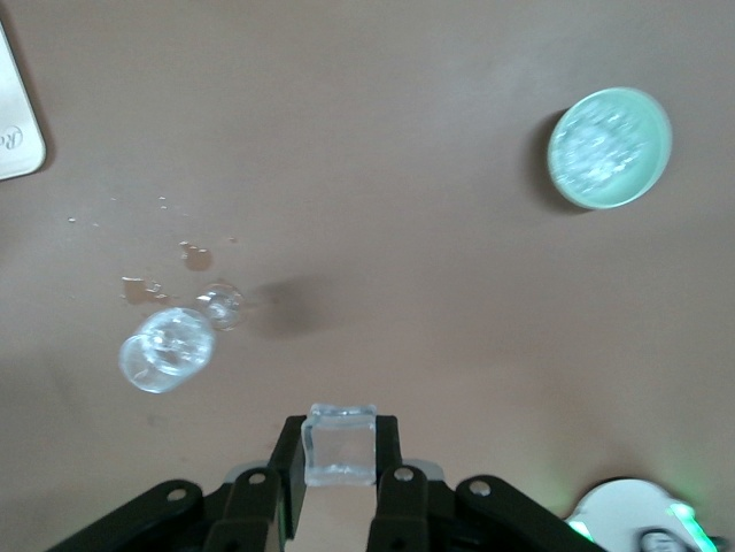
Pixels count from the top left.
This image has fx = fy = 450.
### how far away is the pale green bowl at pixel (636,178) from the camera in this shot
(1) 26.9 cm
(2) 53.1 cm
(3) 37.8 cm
(2) 53.1 cm

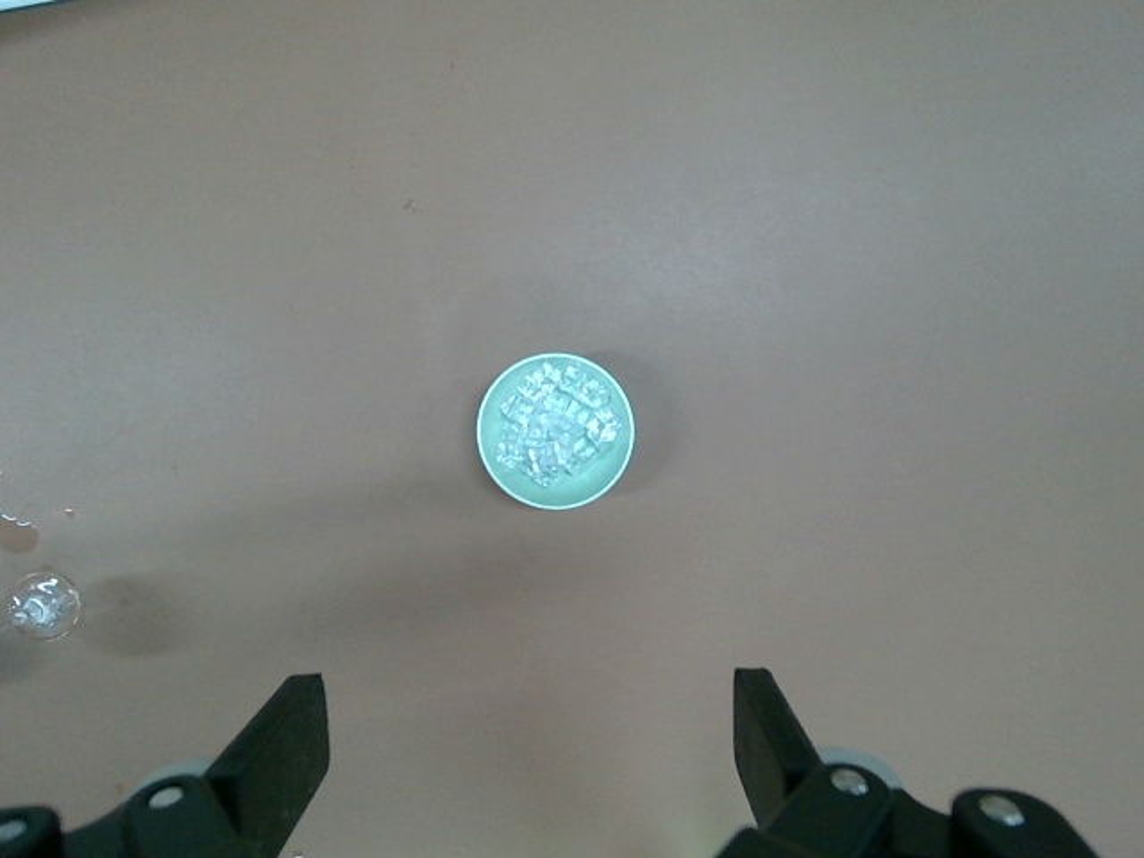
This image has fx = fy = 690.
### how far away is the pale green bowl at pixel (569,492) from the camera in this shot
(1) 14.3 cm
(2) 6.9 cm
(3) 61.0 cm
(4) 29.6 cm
(3) 61.0 cm

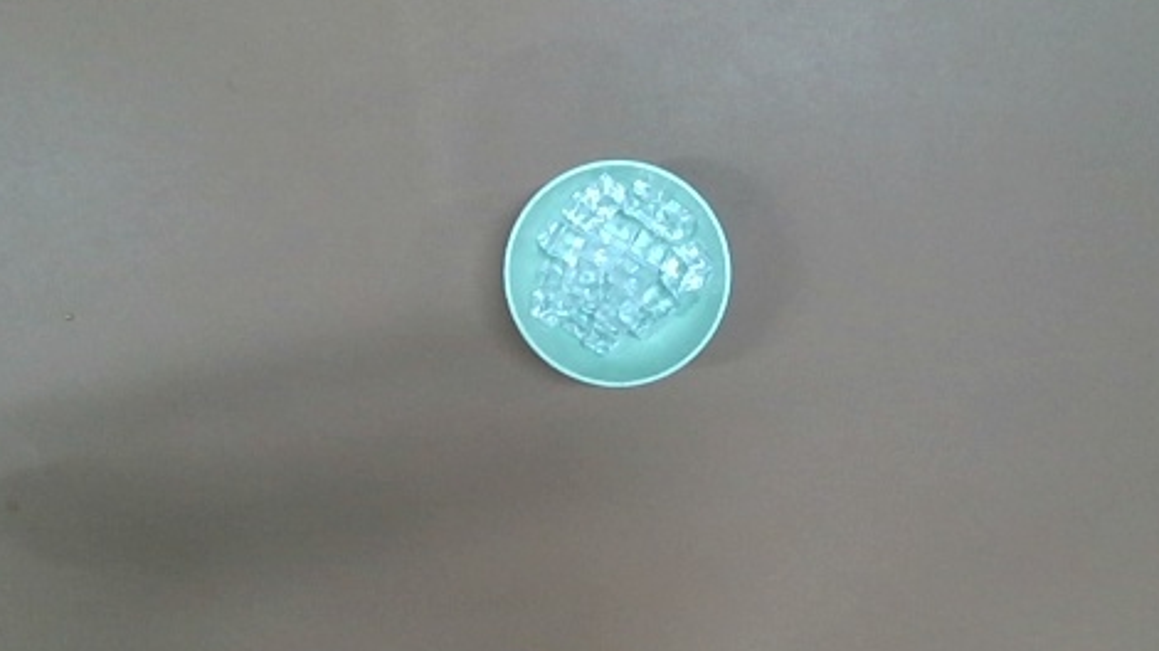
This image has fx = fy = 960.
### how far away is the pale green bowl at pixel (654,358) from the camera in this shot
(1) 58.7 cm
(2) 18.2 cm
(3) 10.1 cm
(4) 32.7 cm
(1) 58.7 cm

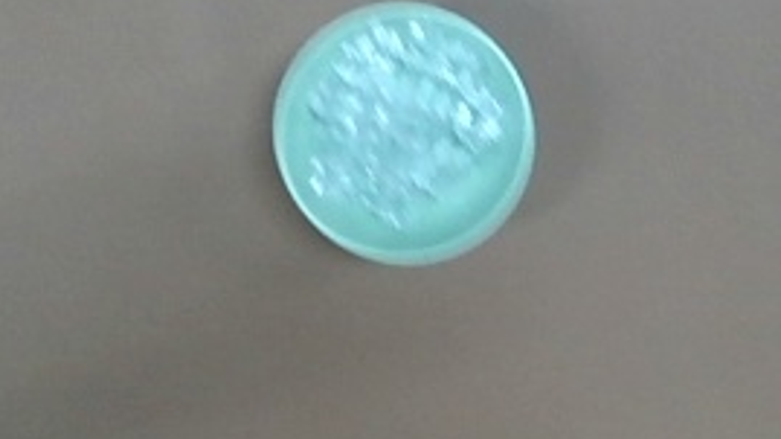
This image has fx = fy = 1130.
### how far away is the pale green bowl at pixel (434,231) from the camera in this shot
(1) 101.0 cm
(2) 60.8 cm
(2) 60.8 cm

